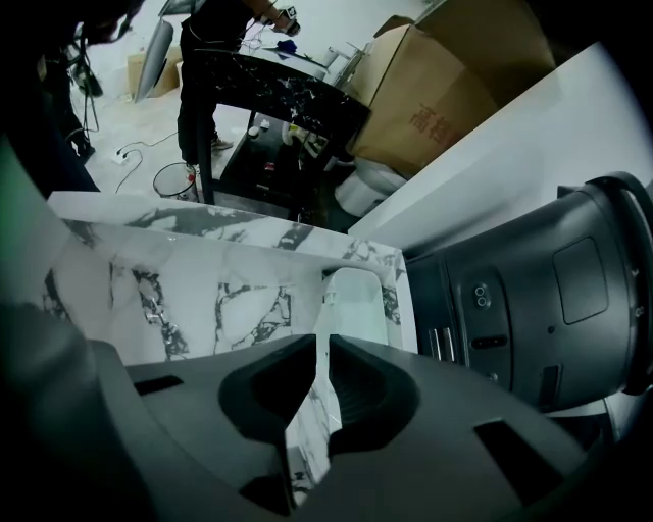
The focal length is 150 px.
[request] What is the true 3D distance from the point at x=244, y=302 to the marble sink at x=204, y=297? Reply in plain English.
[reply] Looks like 66 millimeters.
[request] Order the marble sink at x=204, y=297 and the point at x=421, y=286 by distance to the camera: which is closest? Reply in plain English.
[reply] I'd say the marble sink at x=204, y=297.
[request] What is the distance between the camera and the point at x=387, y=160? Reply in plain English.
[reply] 505 millimeters from the camera.
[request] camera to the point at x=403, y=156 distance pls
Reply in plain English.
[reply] 477 millimeters from the camera.
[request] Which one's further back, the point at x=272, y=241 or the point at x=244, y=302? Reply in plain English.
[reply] That would be the point at x=244, y=302.
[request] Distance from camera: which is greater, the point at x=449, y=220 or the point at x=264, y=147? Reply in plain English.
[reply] I'd go with the point at x=264, y=147.
